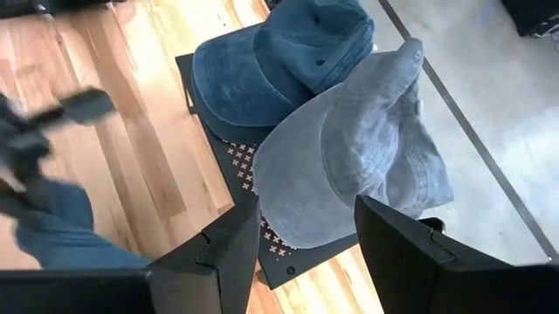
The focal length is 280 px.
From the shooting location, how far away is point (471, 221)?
1.53 metres

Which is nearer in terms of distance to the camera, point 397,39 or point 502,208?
point 502,208

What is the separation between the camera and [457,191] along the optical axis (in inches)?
61.94

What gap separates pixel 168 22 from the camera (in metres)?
0.58

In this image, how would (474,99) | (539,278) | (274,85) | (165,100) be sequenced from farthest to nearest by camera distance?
(474,99) > (165,100) > (274,85) > (539,278)

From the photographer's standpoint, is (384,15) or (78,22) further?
(384,15)

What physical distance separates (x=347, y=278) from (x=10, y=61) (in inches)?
27.36

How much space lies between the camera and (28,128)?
211 millimetres

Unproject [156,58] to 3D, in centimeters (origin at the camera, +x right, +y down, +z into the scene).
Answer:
(-25.0, -19.3, 54.7)

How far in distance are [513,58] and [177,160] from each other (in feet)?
8.31

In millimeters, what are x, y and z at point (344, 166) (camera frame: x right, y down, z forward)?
(55, 8, 261)

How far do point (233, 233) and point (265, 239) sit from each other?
0.27m

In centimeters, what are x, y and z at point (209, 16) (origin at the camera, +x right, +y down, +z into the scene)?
(-16.3, -30.5, 60.4)

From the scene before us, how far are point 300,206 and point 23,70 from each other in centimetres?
55.0

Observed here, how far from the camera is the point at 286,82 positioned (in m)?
0.32

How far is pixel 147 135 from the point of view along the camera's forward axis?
495 millimetres

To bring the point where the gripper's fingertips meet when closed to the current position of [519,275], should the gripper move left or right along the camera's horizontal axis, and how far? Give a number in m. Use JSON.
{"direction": "right", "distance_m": 0.023}

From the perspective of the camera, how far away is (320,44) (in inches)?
12.43

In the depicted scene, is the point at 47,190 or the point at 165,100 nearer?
the point at 47,190

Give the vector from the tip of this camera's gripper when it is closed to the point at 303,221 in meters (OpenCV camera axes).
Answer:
(0.008, 0.047, 0.181)

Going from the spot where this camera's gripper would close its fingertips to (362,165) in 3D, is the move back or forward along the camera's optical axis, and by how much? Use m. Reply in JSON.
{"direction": "forward", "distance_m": 0.148}

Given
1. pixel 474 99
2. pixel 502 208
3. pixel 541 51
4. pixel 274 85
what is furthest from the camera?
pixel 541 51

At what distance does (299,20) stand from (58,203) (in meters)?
0.30

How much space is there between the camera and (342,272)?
1.609 ft

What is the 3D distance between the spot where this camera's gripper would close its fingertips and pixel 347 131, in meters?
0.16

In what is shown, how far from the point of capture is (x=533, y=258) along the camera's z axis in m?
1.54

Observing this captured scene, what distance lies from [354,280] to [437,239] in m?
0.47
